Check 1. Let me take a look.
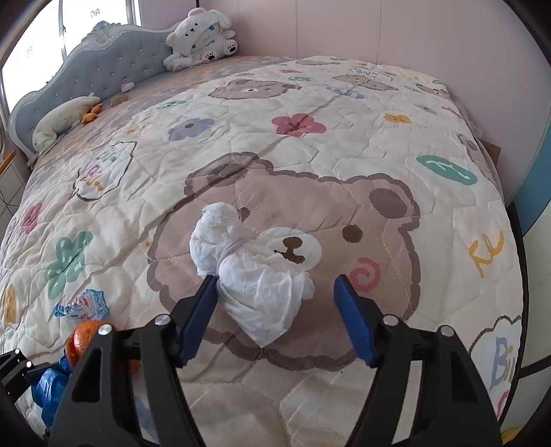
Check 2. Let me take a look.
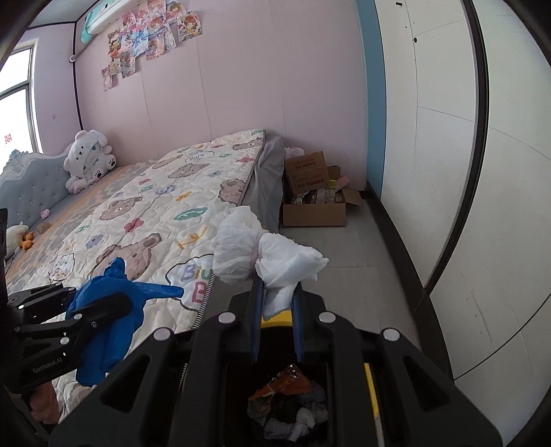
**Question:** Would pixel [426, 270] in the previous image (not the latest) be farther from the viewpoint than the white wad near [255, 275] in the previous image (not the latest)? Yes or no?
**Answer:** yes

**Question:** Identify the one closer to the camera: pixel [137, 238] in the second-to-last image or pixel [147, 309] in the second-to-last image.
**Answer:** pixel [147, 309] in the second-to-last image

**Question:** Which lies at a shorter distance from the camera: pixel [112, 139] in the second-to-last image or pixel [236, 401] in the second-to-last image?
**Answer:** pixel [236, 401] in the second-to-last image

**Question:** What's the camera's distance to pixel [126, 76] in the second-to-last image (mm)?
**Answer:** 1092

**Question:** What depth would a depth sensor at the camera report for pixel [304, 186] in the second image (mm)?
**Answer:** 1451

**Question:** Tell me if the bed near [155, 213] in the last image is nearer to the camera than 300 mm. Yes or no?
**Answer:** no

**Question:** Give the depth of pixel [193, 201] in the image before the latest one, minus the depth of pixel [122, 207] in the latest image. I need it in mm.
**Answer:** -556

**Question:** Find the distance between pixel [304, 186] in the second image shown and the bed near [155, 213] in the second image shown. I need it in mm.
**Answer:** 1040

